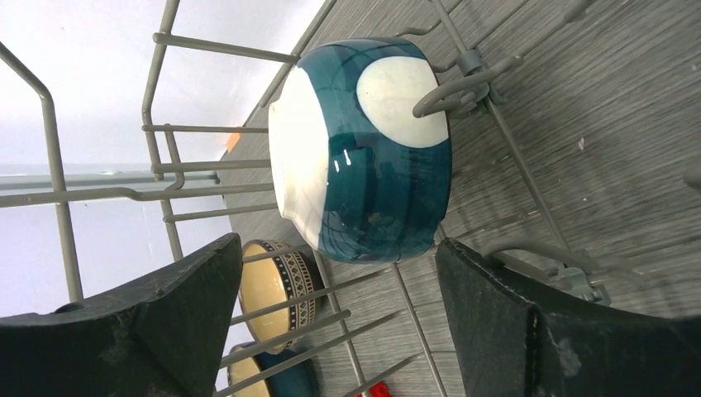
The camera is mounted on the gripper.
the spot at (426, 64) vs the spot at (333, 33) farther - the spot at (333, 33)
the spot at (655, 260) camera depth - 16.0 cm
the spot at (225, 97) distance to camera - 44.5 cm
Euclidean distance the spot at (225, 97) to the spot at (442, 69) - 30.7 cm
the spot at (442, 69) distance from viewpoint - 22.9 cm
depth of the spot at (331, 63) - 14.4 cm
depth of the spot at (648, 293) - 16.3 cm
